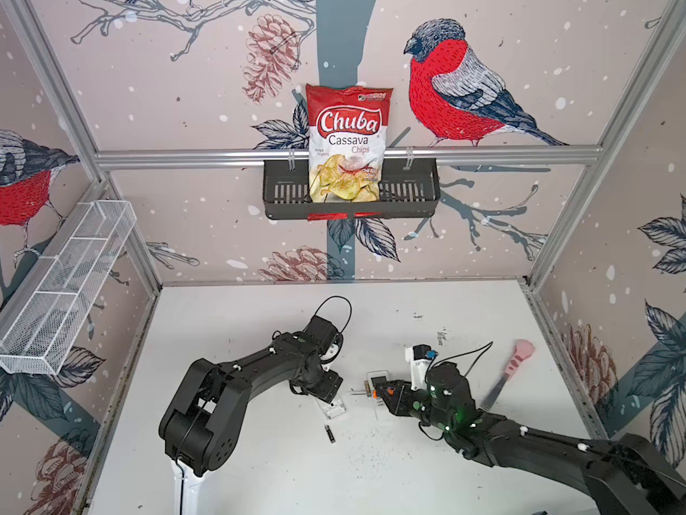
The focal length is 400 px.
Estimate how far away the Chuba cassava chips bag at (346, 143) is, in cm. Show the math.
Real span: about 16.3 cm
Opposite edges: (309, 143), (384, 143)
Span in pixels = 384 - 309 = 75 px
Depth = focal length * real span / span in pixels = 400 * 16.3 / 75 = 86.9 cm
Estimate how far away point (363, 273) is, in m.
1.26
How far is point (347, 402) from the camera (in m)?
0.97
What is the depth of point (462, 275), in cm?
126.8
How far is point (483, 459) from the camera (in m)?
0.64
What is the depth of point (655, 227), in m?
0.80
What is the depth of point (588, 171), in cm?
97.9
